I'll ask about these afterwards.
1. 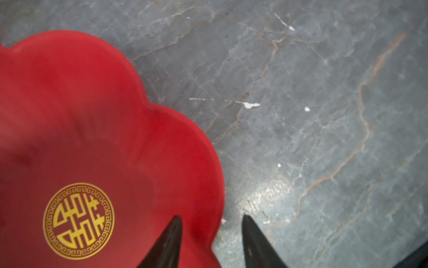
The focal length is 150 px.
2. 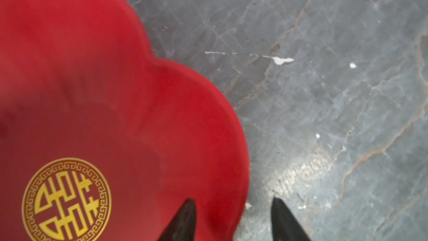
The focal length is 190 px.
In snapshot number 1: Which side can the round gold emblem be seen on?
Left.
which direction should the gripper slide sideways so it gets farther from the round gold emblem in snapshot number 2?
Right.
